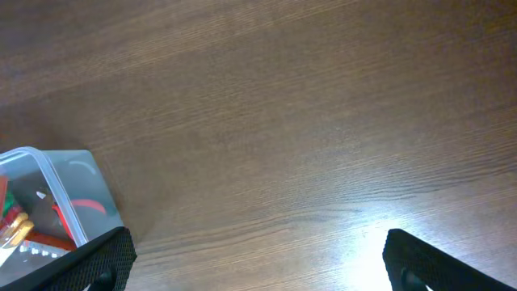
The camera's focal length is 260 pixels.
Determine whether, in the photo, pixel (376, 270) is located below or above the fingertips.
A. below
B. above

A

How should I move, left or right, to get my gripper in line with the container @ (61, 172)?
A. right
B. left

B

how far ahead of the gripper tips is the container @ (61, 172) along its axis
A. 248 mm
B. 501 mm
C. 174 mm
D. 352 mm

C

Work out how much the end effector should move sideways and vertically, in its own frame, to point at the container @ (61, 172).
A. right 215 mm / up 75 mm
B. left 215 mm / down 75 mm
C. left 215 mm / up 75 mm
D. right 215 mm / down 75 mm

B

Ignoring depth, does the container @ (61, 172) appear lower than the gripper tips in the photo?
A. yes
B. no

B

